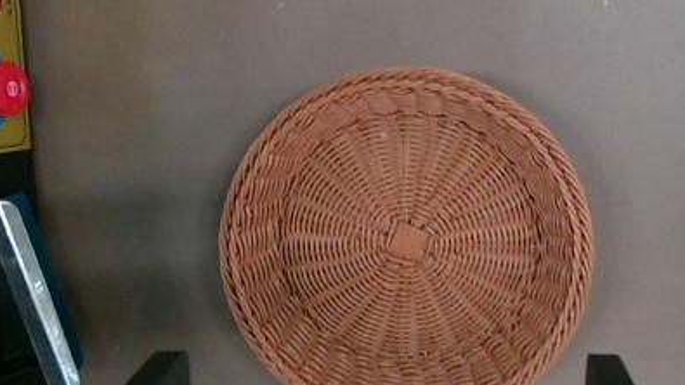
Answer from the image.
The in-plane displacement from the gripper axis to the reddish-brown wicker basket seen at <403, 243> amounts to 1.9 cm left and 9.4 cm down.
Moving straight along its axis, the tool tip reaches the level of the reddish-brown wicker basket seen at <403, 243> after 39.2 cm.
